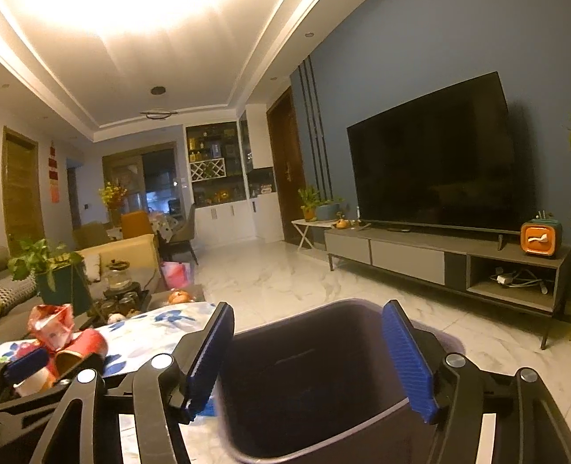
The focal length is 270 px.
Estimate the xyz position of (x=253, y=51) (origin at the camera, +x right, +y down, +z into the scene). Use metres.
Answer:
(-0.451, -2.283, 2.921)

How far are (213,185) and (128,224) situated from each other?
231.6cm

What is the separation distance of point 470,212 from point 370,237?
782mm

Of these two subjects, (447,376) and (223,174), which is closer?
(447,376)

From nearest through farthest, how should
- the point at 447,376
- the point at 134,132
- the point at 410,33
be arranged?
the point at 447,376 → the point at 410,33 → the point at 134,132

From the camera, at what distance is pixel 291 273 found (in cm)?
271.8

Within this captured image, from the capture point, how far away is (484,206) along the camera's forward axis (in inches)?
46.75

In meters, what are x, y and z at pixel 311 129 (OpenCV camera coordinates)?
(0.308, -1.264, 3.194)

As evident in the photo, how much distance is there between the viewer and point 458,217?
138.2cm

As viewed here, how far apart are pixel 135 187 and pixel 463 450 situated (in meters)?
5.502

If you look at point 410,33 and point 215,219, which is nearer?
point 410,33

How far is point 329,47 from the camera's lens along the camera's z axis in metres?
2.421

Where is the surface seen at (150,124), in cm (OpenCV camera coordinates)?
(-258.0, -202.0, 442.5)

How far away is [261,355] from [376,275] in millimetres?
1971

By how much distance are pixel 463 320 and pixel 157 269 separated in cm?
221.0

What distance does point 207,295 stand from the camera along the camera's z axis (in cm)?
246.6

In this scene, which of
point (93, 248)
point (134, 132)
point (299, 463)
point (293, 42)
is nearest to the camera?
point (299, 463)

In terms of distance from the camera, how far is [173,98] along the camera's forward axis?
3.862 metres

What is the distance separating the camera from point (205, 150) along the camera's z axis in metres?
4.940

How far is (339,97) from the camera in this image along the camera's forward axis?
8.212 ft

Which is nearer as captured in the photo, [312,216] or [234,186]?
[312,216]

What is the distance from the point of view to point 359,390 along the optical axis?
37.1 centimetres

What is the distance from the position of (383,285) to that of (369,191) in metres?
0.770
